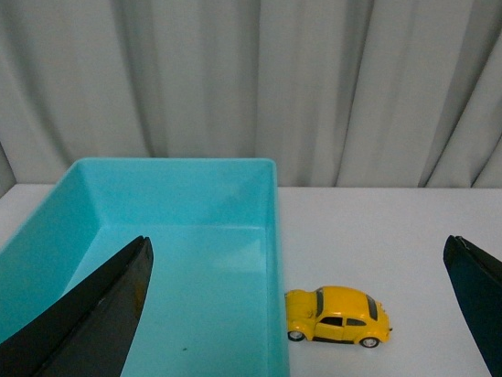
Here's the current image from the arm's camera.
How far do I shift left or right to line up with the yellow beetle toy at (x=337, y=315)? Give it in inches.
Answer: right: 2.5
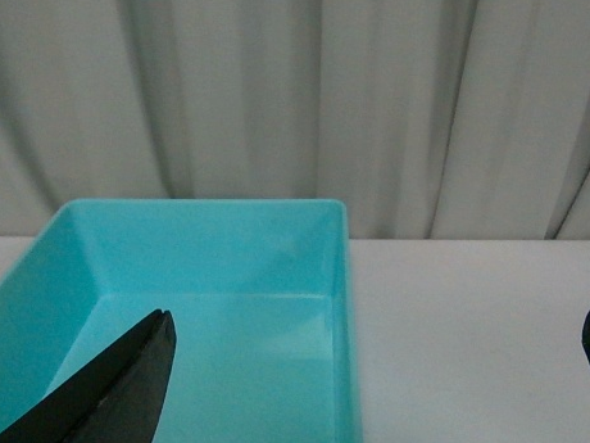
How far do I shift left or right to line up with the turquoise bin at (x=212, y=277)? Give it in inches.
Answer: left: 4.5
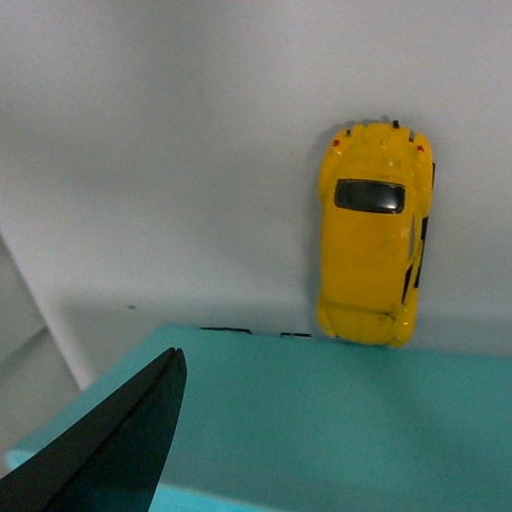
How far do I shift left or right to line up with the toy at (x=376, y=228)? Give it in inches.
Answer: right: 0.6
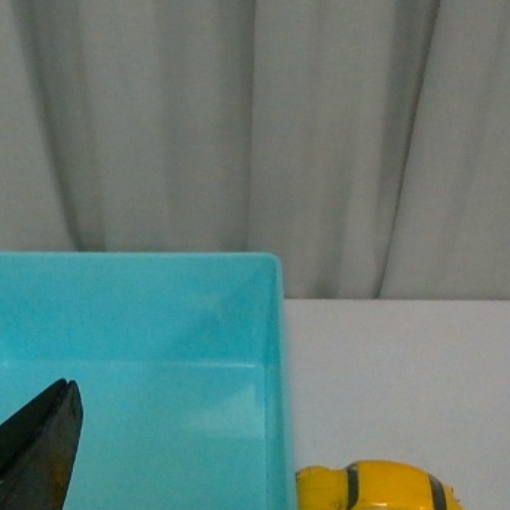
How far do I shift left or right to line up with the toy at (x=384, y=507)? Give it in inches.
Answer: right: 2.5
